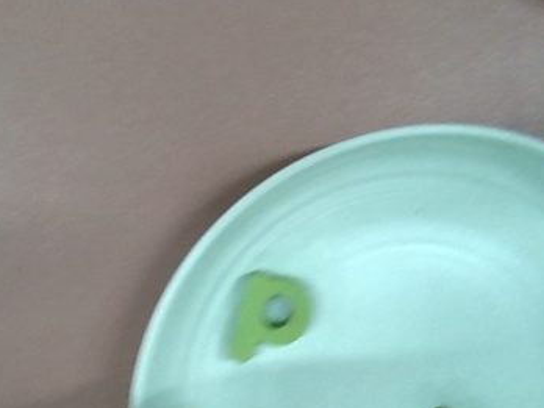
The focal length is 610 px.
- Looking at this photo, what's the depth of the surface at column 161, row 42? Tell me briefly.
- Its depth is about 21.0 cm.
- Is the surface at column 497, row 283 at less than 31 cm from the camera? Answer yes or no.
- Yes
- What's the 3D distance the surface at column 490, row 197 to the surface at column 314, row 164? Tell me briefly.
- The distance is about 6.3 cm.
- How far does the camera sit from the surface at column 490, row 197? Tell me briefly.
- About 21.0 cm.
